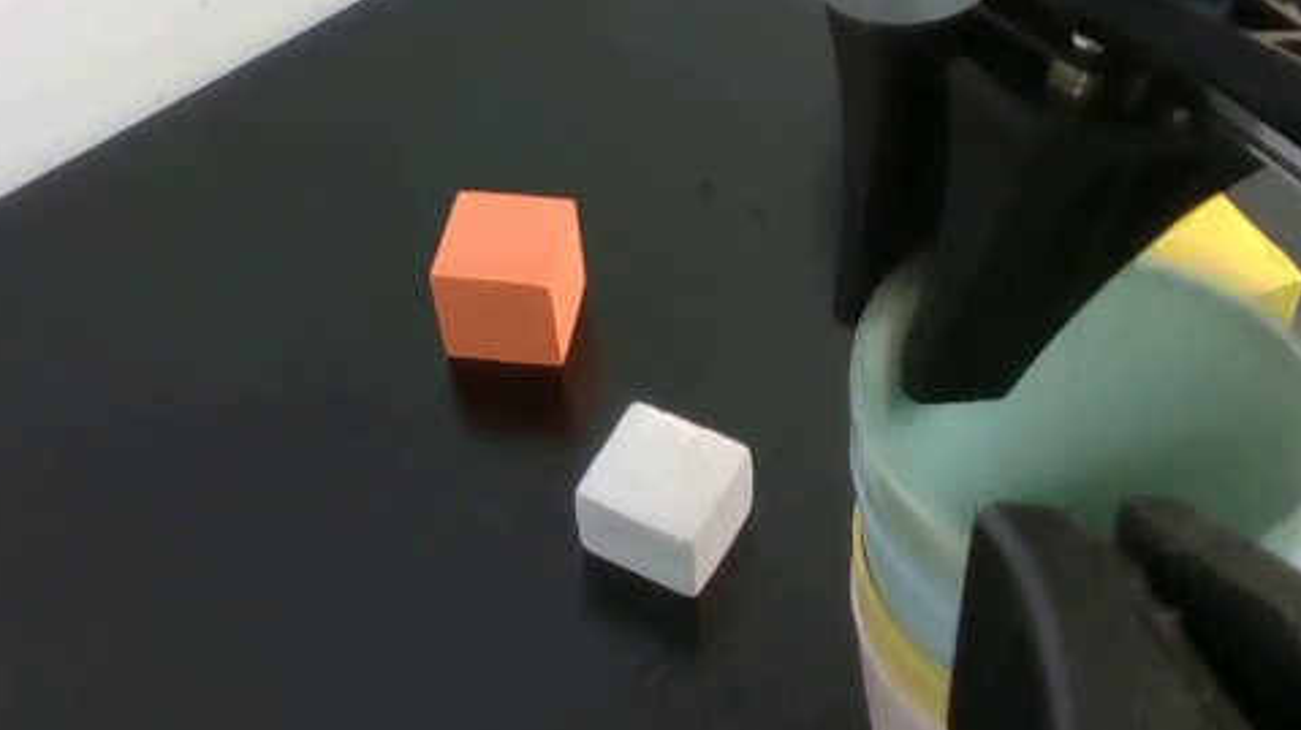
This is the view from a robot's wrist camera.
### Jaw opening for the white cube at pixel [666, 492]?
1.7 inches.

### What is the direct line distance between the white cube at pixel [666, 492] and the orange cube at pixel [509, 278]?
3.2 inches.

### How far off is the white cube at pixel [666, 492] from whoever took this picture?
16.4 inches.

